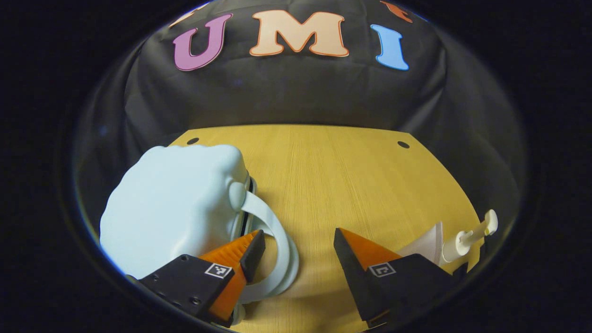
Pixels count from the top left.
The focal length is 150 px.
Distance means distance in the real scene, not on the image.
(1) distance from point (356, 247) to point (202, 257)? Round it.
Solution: 5 inches
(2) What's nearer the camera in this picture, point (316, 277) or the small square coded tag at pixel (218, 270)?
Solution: The small square coded tag at pixel (218, 270)
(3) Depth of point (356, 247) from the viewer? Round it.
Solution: 4 inches
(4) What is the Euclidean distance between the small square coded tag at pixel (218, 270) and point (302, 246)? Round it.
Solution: 7 inches
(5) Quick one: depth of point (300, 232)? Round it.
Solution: 9 inches
